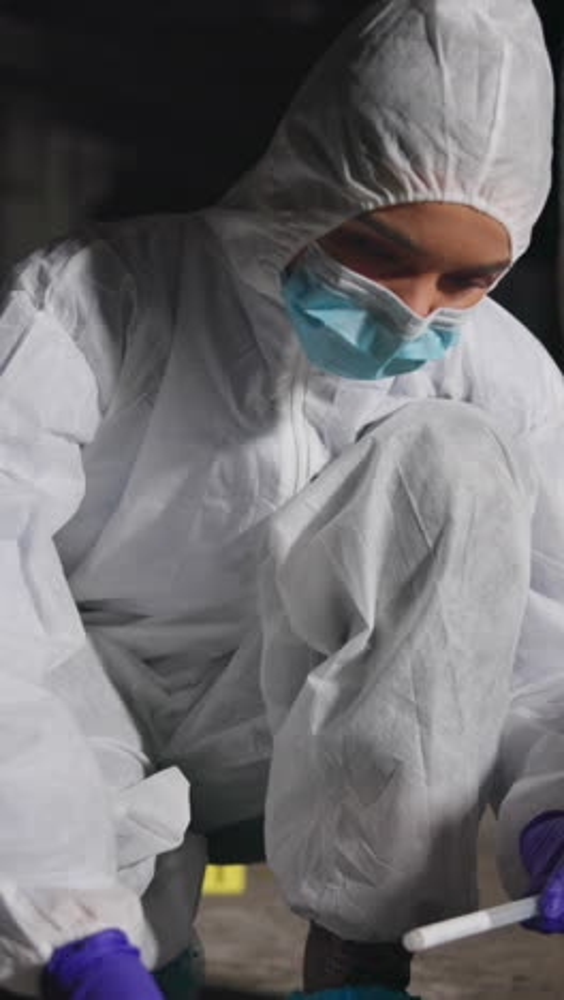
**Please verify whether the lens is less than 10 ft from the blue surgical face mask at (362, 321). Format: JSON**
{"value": true}

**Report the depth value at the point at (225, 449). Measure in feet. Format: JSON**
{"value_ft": 6.9}

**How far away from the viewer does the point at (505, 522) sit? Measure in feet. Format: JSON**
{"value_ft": 6.5}

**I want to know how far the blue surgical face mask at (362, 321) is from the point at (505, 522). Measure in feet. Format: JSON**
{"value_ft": 0.6}

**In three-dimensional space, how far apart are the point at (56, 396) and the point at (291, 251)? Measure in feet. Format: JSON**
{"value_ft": 0.7}

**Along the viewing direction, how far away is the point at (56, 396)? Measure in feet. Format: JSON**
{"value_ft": 6.6}

